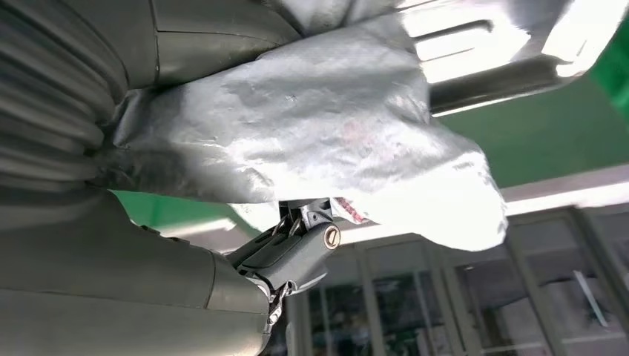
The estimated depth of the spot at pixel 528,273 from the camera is 171.5 cm.
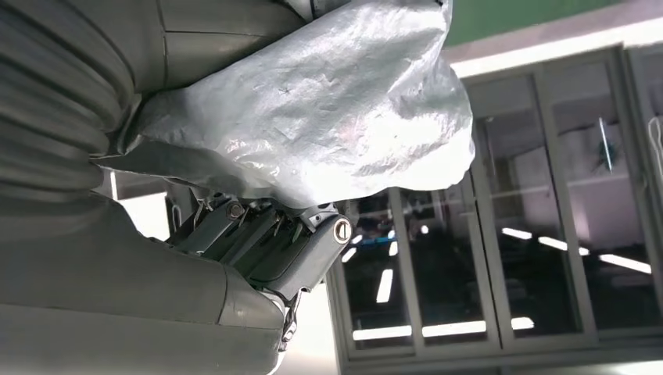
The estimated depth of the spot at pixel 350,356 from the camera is 212.6 cm.
